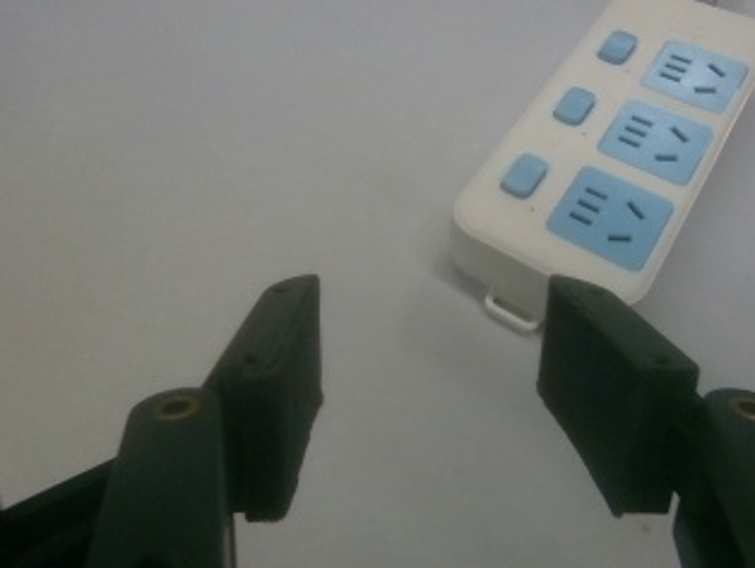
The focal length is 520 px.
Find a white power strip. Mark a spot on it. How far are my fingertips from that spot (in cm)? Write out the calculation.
Where the fingertips would meet: at (427, 309), depth: about 11.2 cm
White power strip: at (573, 205), depth: about 18.3 cm
Ahead = object depth - fingertip depth = 18.3 - 11.2 = 7.1 cm
Right of the fingertips: about 5.7 cm
Down from the fingertips: about -3.2 cm
Straight-line distance = sqrt(ahead^2 + right^2 + down^2) = sqrt(7.1^2 + 5.7^2 + (-3.2)^2) = 9.7 cm
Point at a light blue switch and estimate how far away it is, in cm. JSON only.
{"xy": [527, 172], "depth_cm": 19.0}
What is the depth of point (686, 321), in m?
0.193
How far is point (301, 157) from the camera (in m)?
0.242
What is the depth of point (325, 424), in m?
0.180
